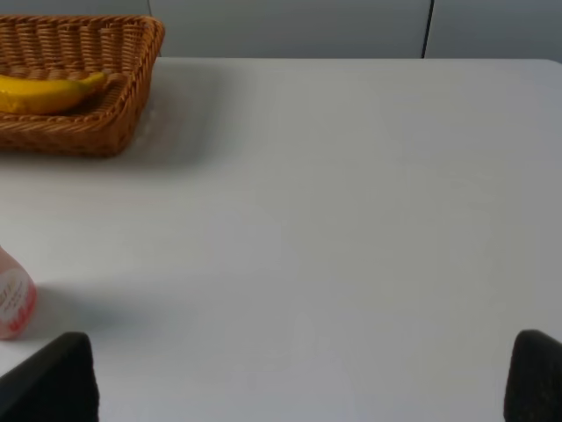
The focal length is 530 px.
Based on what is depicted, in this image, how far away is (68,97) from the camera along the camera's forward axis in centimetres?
55.1

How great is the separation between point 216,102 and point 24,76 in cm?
22.9

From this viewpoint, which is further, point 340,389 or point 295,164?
point 295,164

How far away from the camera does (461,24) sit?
68.5 cm

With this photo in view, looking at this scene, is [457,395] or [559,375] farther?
[457,395]

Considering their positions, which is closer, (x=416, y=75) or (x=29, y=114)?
(x=29, y=114)

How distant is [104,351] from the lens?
0.402 m

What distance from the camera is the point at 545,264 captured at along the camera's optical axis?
0.438 metres

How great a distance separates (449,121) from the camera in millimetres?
564

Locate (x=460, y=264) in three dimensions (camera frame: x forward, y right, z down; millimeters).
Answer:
(441, 151, 41)

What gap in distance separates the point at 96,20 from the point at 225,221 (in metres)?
0.289

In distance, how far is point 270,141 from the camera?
21.80 inches

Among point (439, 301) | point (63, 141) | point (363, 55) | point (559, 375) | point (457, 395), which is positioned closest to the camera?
point (559, 375)

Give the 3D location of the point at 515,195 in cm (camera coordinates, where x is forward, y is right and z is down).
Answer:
(49.0, 21.7, -1.7)

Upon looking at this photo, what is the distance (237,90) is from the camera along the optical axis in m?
0.617

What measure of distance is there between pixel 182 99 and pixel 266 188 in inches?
6.91

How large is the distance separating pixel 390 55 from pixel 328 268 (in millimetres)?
402

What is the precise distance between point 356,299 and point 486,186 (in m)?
0.180

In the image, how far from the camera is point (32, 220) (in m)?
0.492

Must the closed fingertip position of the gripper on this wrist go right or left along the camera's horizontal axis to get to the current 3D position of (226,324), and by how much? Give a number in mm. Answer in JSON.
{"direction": "left", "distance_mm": 46}

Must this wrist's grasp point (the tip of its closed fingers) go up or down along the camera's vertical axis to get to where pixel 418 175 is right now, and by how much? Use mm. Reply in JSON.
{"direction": "up", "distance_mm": 69}

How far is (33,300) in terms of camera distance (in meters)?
0.422

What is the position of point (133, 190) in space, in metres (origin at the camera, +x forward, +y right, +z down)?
(0.514, -0.141, -0.024)

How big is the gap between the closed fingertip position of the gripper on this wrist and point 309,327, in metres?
0.294

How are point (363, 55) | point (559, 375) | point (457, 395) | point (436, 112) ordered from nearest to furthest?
1. point (559, 375)
2. point (457, 395)
3. point (436, 112)
4. point (363, 55)

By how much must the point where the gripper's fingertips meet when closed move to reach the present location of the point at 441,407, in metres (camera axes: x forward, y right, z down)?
(0.243, 0.105, 0.100)

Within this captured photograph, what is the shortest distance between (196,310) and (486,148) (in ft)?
1.076
